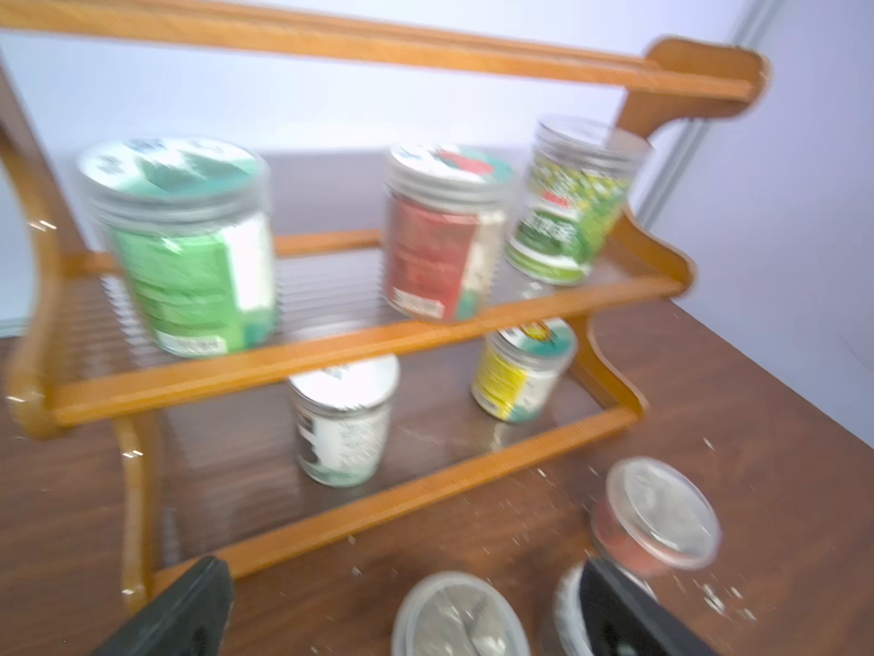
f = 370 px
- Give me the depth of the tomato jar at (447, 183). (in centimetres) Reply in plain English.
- Roughly 19.8cm from the viewpoint.
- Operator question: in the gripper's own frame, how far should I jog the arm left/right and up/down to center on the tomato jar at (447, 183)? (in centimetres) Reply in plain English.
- Move 2.7cm right and 7.4cm up.
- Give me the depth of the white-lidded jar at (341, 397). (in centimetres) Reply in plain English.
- Roughly 25.5cm from the viewpoint.
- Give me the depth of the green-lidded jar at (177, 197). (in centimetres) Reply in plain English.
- Roughly 15.6cm from the viewpoint.
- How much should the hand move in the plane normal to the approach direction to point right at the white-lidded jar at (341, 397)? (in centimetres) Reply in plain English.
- Go 3.9cm left and 5.4cm down.
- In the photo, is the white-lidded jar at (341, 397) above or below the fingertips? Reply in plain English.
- In the photo, the white-lidded jar at (341, 397) is above the fingertips.
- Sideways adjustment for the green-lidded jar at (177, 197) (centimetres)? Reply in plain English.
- Maybe 9.4cm left.
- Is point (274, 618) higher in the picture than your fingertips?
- No.
